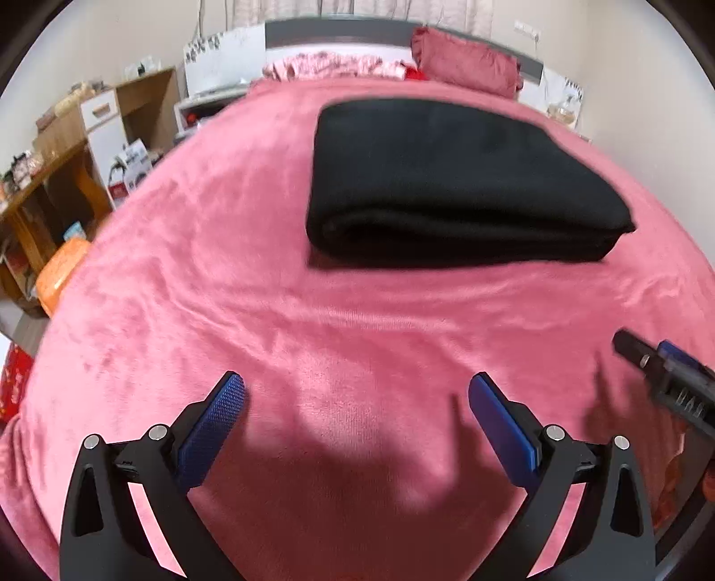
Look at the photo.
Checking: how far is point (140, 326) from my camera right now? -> Approx. 13.9 cm.
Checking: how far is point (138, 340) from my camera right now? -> Approx. 13.4 cm.
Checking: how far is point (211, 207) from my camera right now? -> Approx. 20.0 cm.
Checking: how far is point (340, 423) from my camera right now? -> Approx. 11.6 cm.
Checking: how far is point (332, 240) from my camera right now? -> Approx. 14.6 cm.
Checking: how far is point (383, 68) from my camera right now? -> Approx. 97.3 cm.
